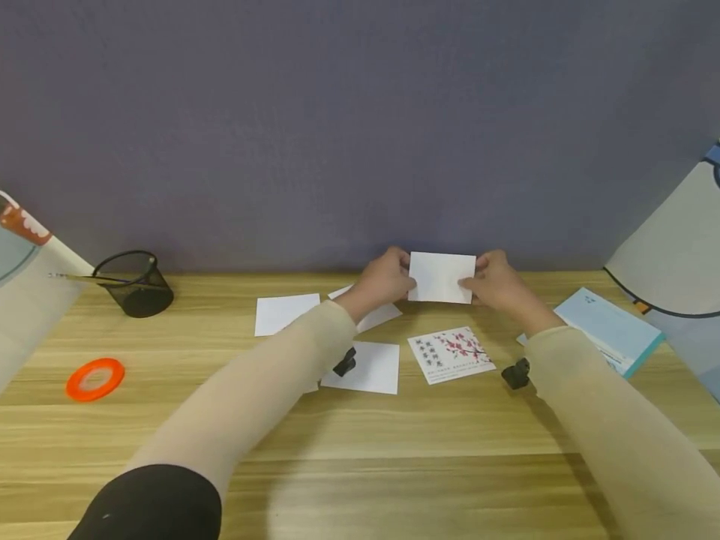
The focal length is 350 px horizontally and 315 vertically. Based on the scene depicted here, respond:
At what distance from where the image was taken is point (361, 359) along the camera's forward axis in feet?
1.757

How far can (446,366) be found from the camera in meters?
0.528

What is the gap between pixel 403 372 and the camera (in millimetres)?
520

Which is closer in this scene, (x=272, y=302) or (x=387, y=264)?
(x=387, y=264)

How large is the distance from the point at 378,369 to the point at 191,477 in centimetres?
29.4

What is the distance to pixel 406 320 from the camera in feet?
1.965

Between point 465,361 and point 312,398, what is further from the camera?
point 465,361

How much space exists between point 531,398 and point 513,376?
6.6 centimetres

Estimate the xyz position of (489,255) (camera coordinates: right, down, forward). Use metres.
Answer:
(0.211, -0.025, 0.570)

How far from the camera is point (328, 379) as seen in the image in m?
0.504

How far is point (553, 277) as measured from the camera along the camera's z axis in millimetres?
697

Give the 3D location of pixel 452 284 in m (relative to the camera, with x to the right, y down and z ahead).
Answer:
(0.153, 0.027, 0.582)

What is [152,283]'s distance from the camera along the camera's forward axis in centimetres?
59.6

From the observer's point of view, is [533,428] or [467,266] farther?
[467,266]

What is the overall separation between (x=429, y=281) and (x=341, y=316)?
0.719 ft

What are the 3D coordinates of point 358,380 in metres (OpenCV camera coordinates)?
(-0.002, 0.177, 0.506)

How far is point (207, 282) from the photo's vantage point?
654mm

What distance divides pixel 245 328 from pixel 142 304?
0.608 ft

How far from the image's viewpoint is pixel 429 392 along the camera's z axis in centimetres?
49.3

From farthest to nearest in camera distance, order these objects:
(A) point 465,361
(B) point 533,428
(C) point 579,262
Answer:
(C) point 579,262
(A) point 465,361
(B) point 533,428

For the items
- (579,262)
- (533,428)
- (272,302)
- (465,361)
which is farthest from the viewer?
(579,262)

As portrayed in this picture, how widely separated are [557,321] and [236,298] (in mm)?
503

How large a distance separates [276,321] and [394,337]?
0.199 meters
